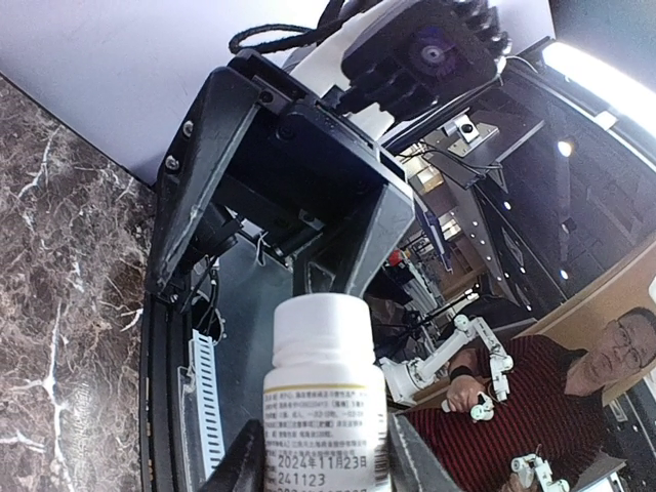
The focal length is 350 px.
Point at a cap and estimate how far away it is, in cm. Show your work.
Pixel: (320, 323)
Opposite edges: (274, 330), (370, 327)
Size in the image = √((370 - 274)² + (330 - 327)²) = 96 px
Physical size ≈ 2.7 cm
Distance = focal length · physical size / size in the image = 350 · 2.7 / 96 = 9.8 cm
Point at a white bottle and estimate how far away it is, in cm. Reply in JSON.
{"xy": [324, 388], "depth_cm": 7.8}
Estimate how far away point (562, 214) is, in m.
3.763
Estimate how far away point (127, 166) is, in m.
0.626
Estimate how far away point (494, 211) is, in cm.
524.4
